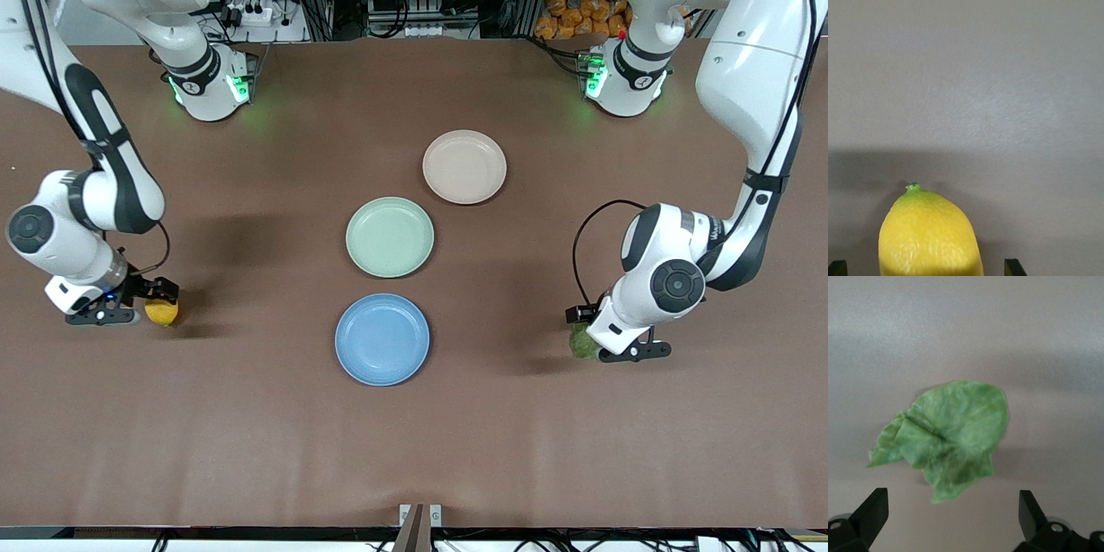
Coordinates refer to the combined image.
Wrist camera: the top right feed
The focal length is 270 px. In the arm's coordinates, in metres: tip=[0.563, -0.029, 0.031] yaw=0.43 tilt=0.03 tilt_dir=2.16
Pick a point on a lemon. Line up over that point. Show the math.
Lemon: at (932, 262)
Going straight down, the gripper lands at: (926, 263)
Gap right in the image ~ 0.004 m
Gap up in the image ~ 0.014 m
Image right, in the arm's axes = (cos(yaw), sin(yaw)) = (cos(0.43), sin(0.43)) = (0.909, 0.417)
Image up, in the arm's axes = (-sin(yaw), cos(yaw)) = (-0.417, 0.909)
Move = gap right * image right + gap up * image up = 0.004 * (0.909, 0.417) + 0.014 * (-0.417, 0.909) = (-0.002, 0.014) m
New position = tip + move = (0.563, -0.029) + (-0.002, 0.014) = (0.561, -0.015) m
Distance to move = sqrt((-0.002)**2 + 0.014**2) = 0.014 m
Lined up to begin with (within 0.02 m)? 0.014 < 0.02, so yes
